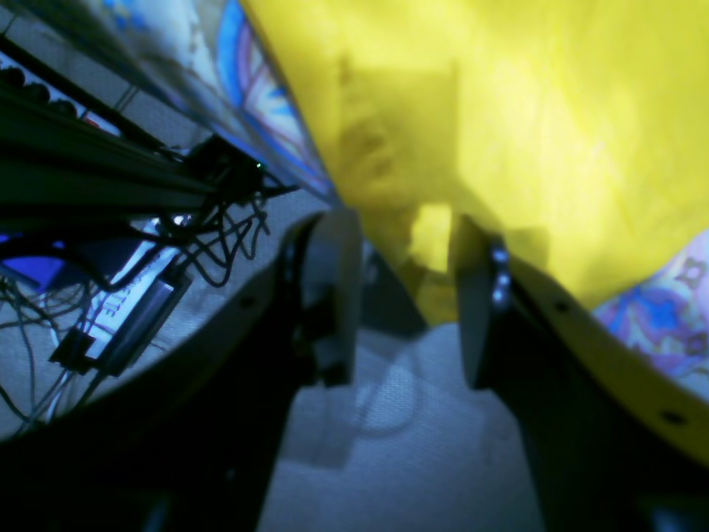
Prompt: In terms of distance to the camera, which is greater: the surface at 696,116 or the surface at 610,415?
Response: surface at 696,116

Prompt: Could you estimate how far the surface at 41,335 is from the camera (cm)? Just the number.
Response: 74.4

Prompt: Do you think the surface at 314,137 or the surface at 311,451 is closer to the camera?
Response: surface at 314,137

